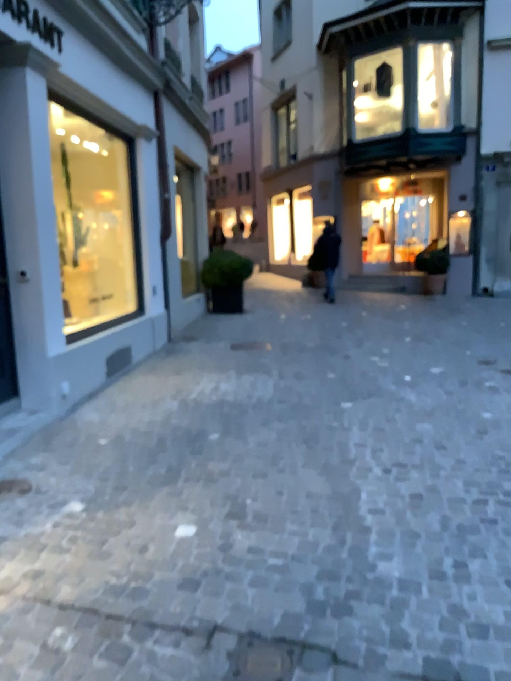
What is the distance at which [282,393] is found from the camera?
4.85 metres

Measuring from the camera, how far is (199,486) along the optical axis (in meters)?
3.05

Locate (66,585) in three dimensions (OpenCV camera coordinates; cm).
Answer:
(-72, 97, 220)

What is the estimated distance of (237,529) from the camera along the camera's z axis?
2613 millimetres

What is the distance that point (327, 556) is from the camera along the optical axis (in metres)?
2.39

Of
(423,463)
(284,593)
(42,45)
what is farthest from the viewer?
(42,45)

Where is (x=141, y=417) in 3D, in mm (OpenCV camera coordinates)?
(-832, 621, 4219)

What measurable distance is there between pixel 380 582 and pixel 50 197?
352 centimetres

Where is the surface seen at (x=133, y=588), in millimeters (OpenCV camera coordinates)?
(-459, 965, 2176)

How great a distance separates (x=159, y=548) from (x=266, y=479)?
85cm

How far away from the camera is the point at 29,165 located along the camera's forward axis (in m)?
4.13

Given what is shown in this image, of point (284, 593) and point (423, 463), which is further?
point (423, 463)

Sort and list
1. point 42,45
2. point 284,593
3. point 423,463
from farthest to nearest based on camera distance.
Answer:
1. point 42,45
2. point 423,463
3. point 284,593

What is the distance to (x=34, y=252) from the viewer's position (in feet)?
13.8

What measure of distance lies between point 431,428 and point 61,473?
241cm

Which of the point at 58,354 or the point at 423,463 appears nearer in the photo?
the point at 423,463

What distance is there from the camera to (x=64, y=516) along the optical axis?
2.75 metres

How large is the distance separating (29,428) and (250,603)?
2.46m

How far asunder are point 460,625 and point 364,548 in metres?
0.54

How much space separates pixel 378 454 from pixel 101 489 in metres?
1.62

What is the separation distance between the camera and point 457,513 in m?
2.75

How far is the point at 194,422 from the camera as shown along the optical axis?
4.10 metres
